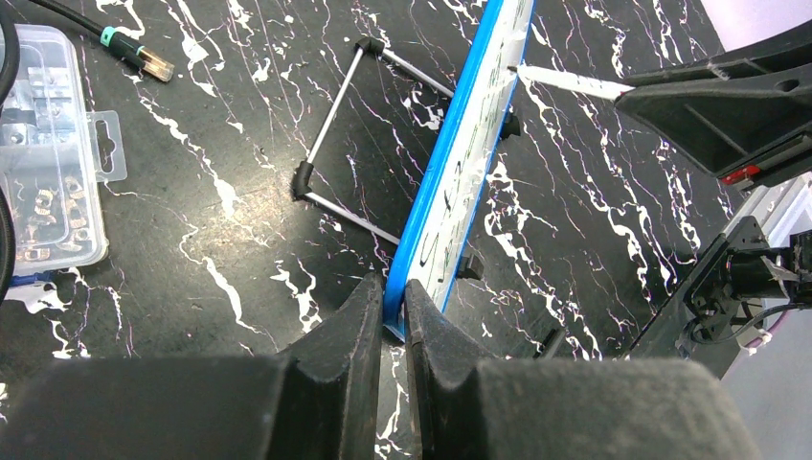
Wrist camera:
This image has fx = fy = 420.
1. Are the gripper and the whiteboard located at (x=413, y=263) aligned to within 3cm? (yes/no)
Yes.
